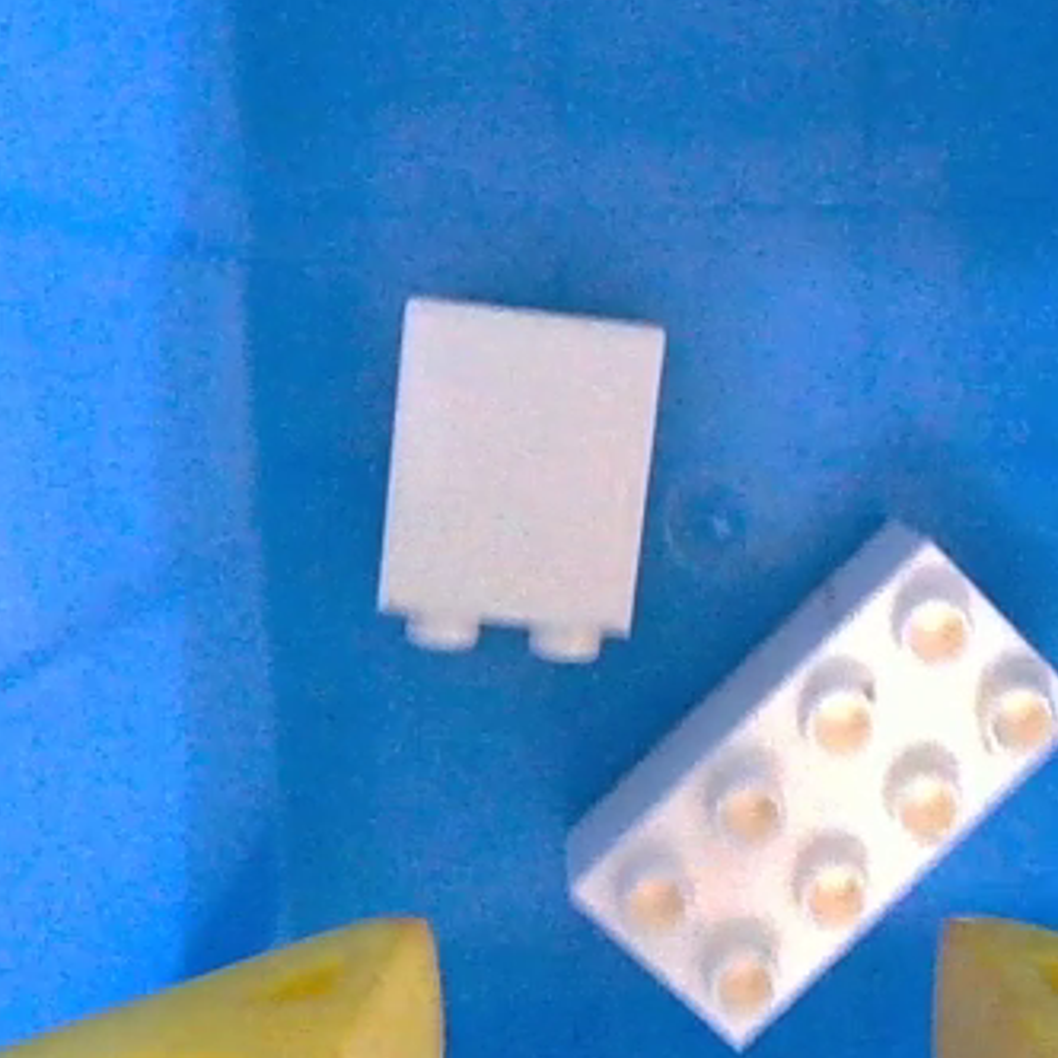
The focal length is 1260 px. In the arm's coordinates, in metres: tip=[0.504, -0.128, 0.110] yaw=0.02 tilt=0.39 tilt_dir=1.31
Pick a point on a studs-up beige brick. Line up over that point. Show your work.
Studs-up beige brick: at (833, 782)
Spot straight below the gripper: (615, 719)
Error right in the picture ~ 0.027 m
Error up in the picture ~ -0.005 m
Picture right, in the arm's axes = (cos(yaw), sin(yaw)) = (cos(0.02), sin(0.02)) = (1.000, 0.020)
Picture up, in the arm's axes = (-sin(yaw), cos(yaw)) = (-0.020, 1.000)
Move = error right * picture right + error up * picture up = 0.027 * (1.000, 0.020) + (-0.005) * (-0.020, 1.000) = (0.027, -0.004) m
Target = tip + move = (0.504, -0.128) + (0.027, -0.004) = (0.531, -0.132) m
Distance to move = sqrt(0.027**2 + (-0.004)**2) = 0.027 m
Lined up to begin with (within 0.02 m)? 0.027 >= 0.02, so no
